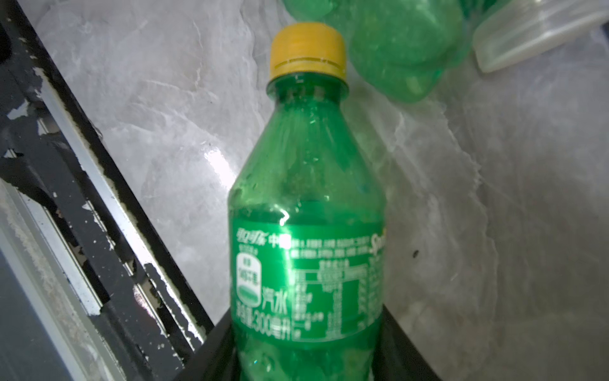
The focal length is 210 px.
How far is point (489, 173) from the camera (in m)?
0.110
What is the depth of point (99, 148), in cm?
14.0
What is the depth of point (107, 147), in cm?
13.7
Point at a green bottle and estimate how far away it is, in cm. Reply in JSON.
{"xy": [280, 245], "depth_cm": 6.0}
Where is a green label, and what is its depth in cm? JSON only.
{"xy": [307, 273], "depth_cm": 5.9}
